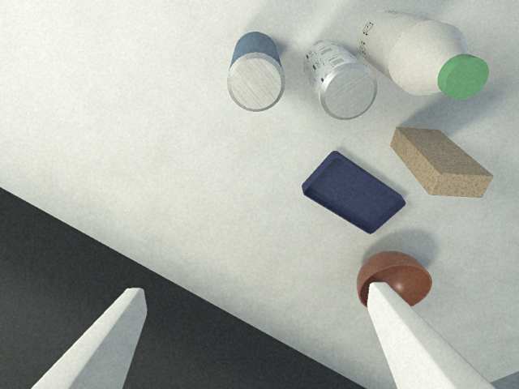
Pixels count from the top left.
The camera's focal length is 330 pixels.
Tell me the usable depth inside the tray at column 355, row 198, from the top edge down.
0.016 meters.
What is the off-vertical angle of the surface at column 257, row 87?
90 deg.
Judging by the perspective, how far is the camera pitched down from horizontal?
56 deg.
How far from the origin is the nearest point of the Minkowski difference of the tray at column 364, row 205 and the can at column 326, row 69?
0.100 meters.
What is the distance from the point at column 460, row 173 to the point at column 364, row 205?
0.189 meters.
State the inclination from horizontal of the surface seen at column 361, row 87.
0 deg.
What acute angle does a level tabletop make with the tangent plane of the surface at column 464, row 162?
90 deg.
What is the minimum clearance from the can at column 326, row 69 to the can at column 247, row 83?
0.033 meters.
